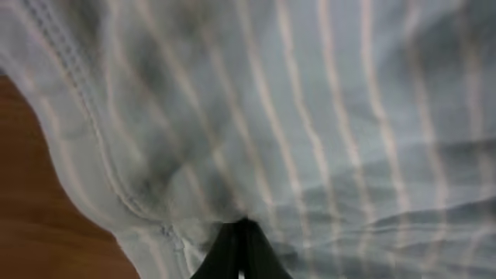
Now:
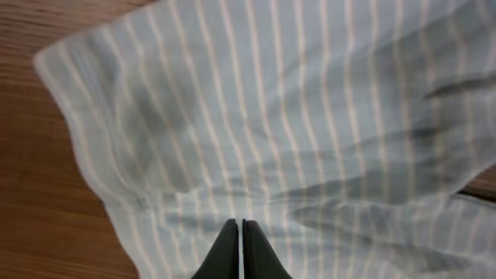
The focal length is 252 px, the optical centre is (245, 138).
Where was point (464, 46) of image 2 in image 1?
out of view
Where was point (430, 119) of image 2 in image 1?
out of view
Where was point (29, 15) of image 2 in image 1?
out of view
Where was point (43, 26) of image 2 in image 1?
out of view
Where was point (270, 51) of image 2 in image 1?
out of view
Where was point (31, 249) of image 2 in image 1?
out of view
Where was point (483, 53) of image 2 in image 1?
out of view
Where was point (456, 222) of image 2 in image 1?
out of view
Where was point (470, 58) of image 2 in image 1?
out of view
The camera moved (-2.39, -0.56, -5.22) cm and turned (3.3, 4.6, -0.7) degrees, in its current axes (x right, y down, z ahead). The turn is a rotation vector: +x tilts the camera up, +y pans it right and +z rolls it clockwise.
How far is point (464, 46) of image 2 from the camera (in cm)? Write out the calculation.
In image 1: out of view, so can't triangulate
Depth by eye ≈ 10.8 cm
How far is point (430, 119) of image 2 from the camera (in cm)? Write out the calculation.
In image 1: out of view, so can't triangulate
Depth by eye ≈ 12.1 cm
